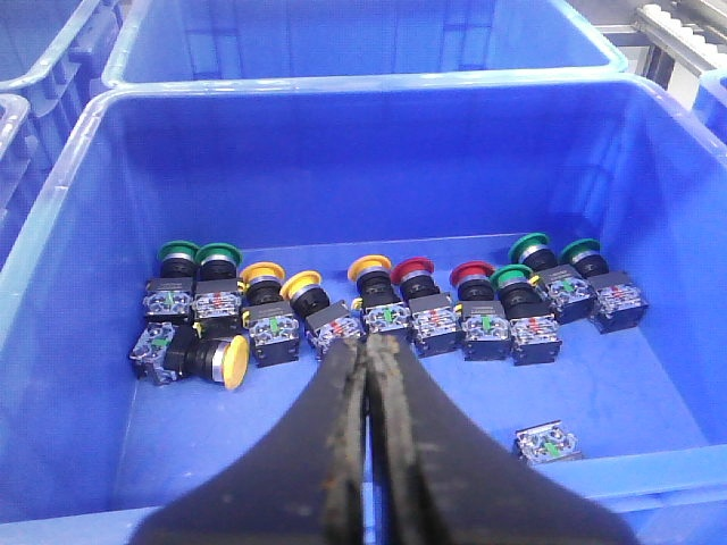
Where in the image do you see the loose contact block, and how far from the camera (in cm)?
(x=549, y=444), 36.0 centimeters
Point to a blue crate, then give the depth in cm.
(x=68, y=204), 32.0 centimeters
